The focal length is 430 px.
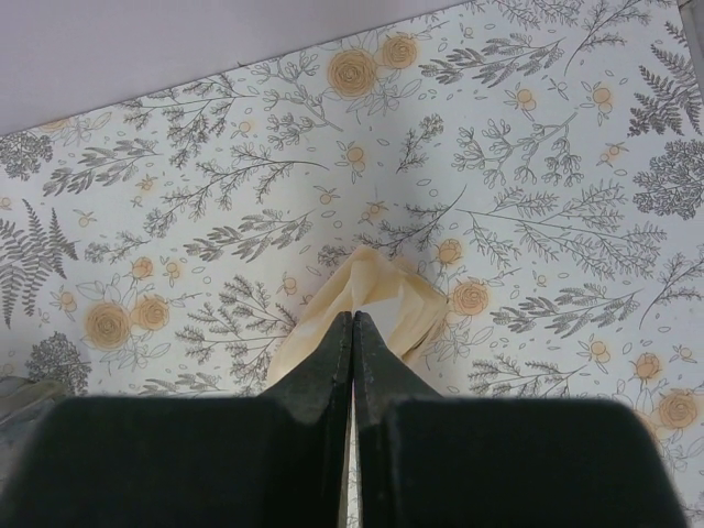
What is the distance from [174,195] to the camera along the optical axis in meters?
0.36

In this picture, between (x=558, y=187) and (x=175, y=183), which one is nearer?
(x=558, y=187)

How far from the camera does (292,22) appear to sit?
319 millimetres

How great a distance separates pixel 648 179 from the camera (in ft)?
1.07

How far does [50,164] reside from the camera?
365 mm

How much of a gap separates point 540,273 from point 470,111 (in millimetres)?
137

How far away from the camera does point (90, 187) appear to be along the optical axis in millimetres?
362

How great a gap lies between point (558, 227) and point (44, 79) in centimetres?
39.8

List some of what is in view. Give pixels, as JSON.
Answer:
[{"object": "filter", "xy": [385, 298]}]

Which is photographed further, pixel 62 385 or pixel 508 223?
pixel 62 385

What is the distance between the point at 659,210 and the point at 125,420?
0.39 metres

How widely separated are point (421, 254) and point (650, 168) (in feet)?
0.61

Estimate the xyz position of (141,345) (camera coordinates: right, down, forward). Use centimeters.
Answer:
(-18.0, 6.5, 35.8)

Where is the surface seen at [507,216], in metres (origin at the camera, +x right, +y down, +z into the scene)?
(0.117, -0.041, 0.334)

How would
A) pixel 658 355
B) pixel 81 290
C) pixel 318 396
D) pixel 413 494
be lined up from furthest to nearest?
pixel 81 290 → pixel 658 355 → pixel 318 396 → pixel 413 494

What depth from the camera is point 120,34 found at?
0.932 ft

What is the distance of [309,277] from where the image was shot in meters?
0.35

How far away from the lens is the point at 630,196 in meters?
0.33
